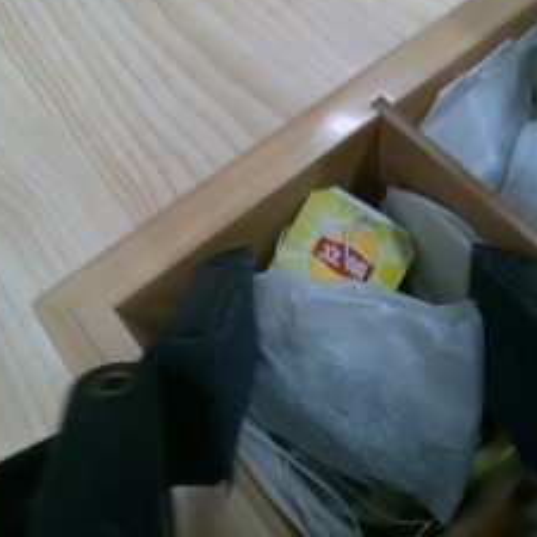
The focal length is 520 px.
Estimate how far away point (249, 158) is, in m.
0.106
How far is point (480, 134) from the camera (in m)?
0.132
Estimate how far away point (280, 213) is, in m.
0.108
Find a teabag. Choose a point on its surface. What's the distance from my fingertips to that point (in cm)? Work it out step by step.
Where the fingertips would meet: pixel (360, 280), depth: about 11.2 cm
Teabag: pixel (366, 392), depth: about 9.4 cm
Forward = object depth - fingertip depth = 9.4 - 11.2 = -1.8 cm
Right of the fingertips: about 0.0 cm
Down from the fingertips: about 1.9 cm
Total distance = sqrt(forward^2 + right^2 + down^2) = sqrt((-1.8)^2 + 0.0^2 + 1.9^2) = 2.6 cm
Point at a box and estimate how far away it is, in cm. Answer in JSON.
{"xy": [352, 146], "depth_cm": 11.0}
